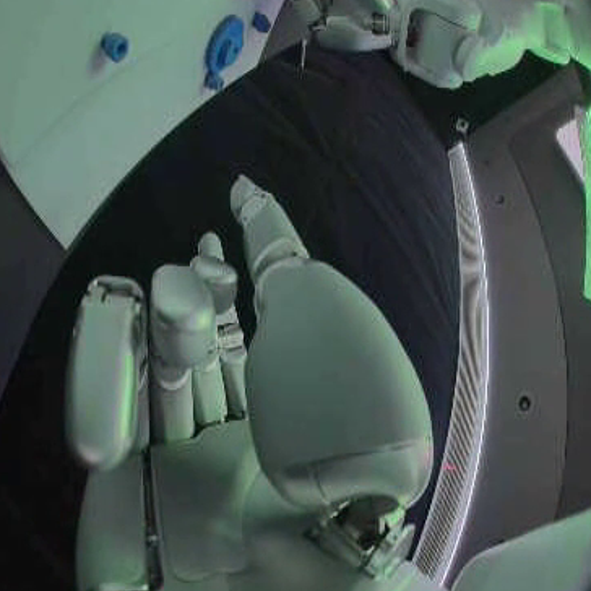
What's the camera's distance to pixel (81, 159)? Answer: about 3.9 inches
Tell me how far into the scene pixel (307, 207) sits, measured from the camera. Answer: about 29.2 inches
Estimate the camera's range to pixel (83, 138). Answer: about 3.5 inches
